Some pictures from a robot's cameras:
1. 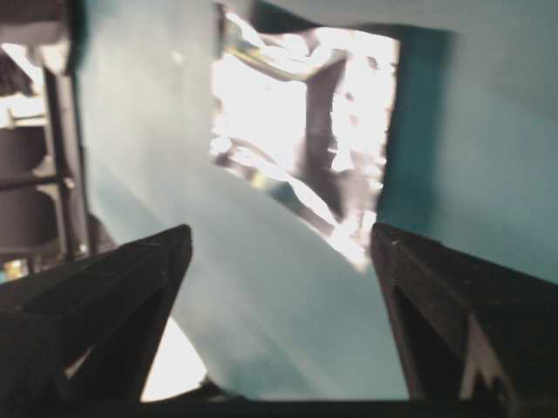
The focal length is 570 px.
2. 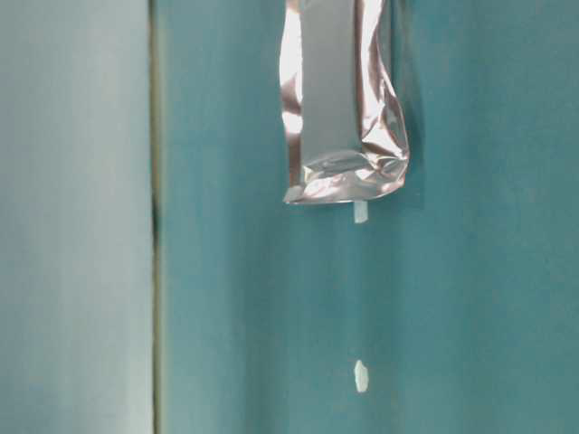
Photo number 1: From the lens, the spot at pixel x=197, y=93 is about 0.467 m away.
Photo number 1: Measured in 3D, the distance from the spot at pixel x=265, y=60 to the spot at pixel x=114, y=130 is 0.382 m.
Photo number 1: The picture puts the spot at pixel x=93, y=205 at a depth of 0.844 m.
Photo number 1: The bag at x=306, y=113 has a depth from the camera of 0.328 m.
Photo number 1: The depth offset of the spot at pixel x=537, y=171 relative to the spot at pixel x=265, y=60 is -0.130 m.
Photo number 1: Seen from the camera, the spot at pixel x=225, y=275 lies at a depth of 0.487 m.
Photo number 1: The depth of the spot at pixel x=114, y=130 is 0.682 m.
